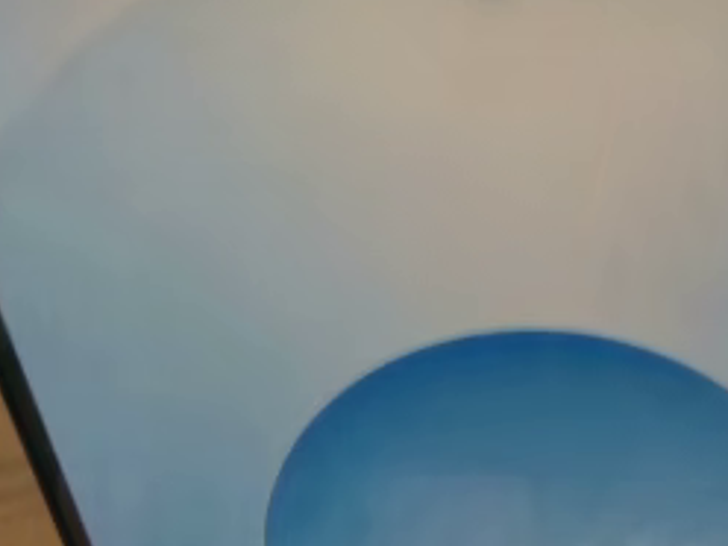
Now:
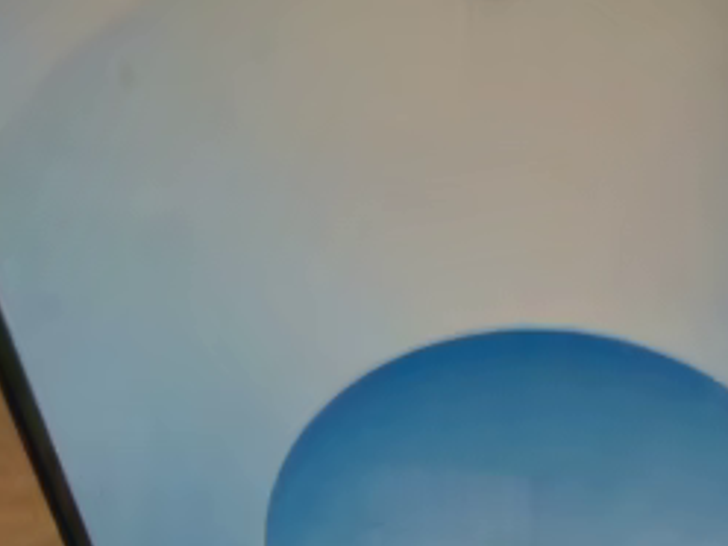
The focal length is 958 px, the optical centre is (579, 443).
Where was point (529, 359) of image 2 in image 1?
moved
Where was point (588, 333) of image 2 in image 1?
moved
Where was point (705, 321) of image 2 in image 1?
moved
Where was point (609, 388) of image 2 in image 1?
moved
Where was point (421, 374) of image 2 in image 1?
moved
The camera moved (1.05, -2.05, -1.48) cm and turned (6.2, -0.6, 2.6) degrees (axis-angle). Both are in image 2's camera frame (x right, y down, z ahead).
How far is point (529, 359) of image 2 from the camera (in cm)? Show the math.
In image 1: it moved, so can't triangulate
Depth by eye ~ 6.7 cm
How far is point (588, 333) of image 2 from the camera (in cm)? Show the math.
In image 1: it moved, so can't triangulate
Depth by eye ~ 6.6 cm
